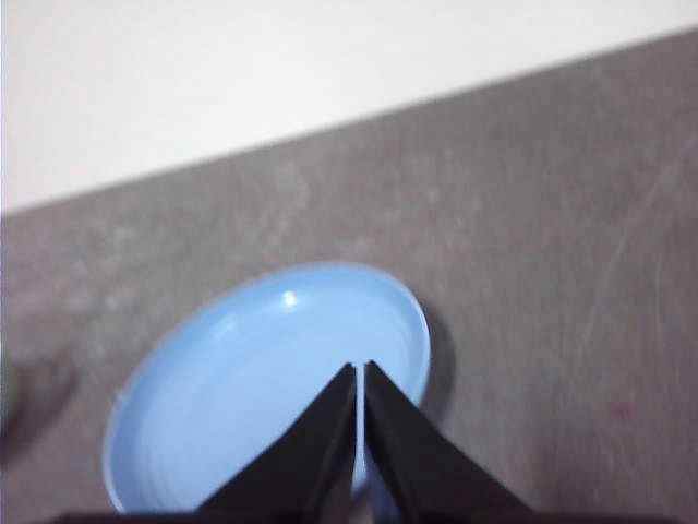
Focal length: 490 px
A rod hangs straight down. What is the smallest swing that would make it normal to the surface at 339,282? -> 56 deg
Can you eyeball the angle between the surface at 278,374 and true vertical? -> 89 deg
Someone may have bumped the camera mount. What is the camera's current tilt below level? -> 32 deg
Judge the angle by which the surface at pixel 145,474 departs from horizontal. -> 50 deg
